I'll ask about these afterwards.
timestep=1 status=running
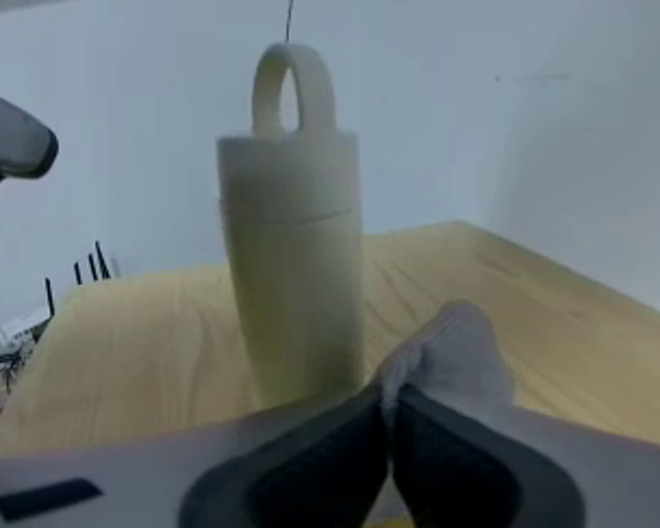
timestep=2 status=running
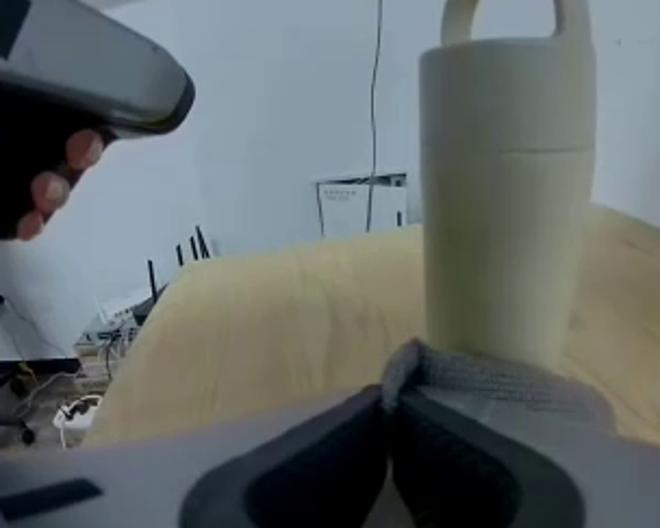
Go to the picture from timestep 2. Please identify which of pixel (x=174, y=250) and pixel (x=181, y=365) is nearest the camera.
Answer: Pixel (x=181, y=365).
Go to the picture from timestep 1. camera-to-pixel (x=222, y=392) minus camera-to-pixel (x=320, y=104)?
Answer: 13.7 cm.
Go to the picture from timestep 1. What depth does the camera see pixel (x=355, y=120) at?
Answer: 87.3 cm.
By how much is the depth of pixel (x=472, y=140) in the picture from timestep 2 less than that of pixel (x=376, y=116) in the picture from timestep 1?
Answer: 67.7 cm.
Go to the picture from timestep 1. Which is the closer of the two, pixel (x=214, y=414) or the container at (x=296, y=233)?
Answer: The container at (x=296, y=233).
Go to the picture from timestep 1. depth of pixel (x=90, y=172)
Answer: 82.0 cm.
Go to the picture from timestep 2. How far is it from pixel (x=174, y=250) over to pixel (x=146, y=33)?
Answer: 68.7 cm.
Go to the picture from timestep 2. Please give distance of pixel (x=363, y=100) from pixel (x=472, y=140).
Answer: 90.0 cm.
